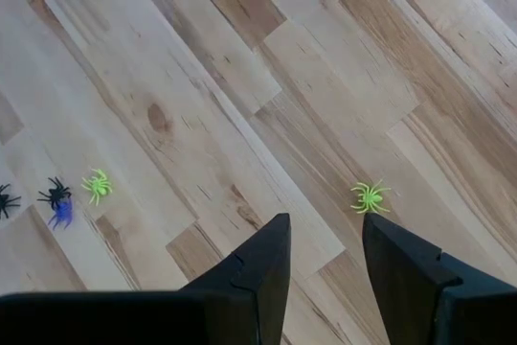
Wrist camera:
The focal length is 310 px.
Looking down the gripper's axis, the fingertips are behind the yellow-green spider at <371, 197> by 145 mm.
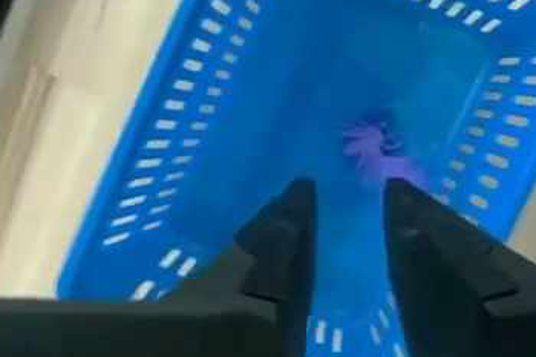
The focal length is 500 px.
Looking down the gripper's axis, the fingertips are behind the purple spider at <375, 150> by 85 mm.
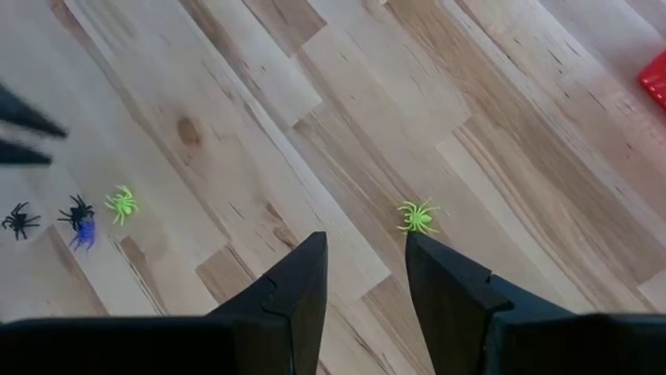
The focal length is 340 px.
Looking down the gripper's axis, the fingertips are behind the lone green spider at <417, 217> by 145 mm.
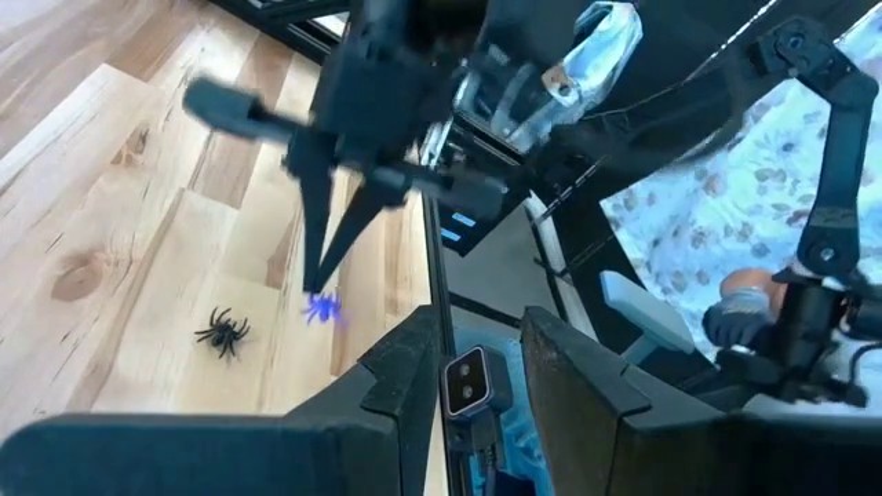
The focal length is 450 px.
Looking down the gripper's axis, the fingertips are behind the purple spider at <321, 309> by 205 mm.
